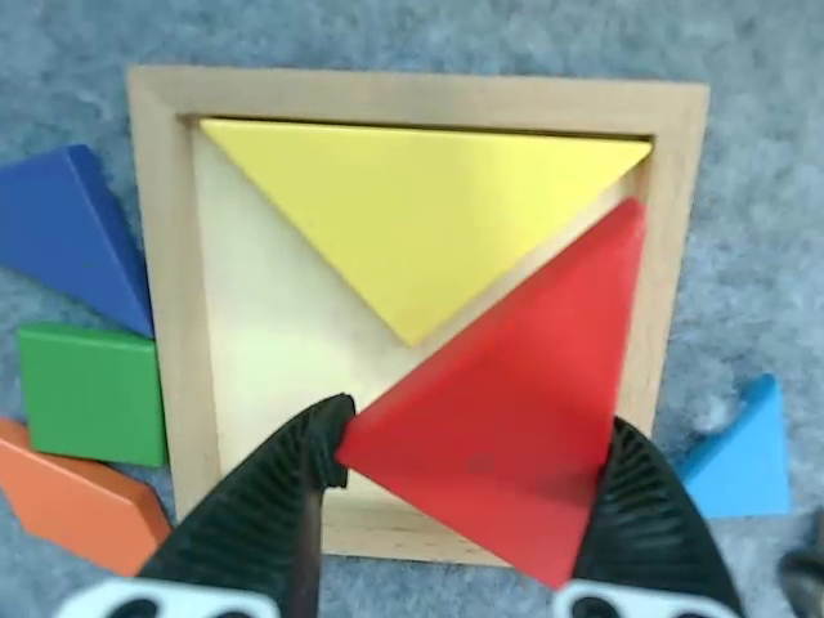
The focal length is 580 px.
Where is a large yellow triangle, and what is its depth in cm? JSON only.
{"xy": [413, 213], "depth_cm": 13.1}
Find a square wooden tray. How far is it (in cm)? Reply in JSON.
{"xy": [160, 256], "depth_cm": 13.9}
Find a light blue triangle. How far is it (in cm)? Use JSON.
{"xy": [740, 449], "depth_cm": 14.1}
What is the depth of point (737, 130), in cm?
12.9
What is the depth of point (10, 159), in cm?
14.2
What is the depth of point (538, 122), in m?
0.12
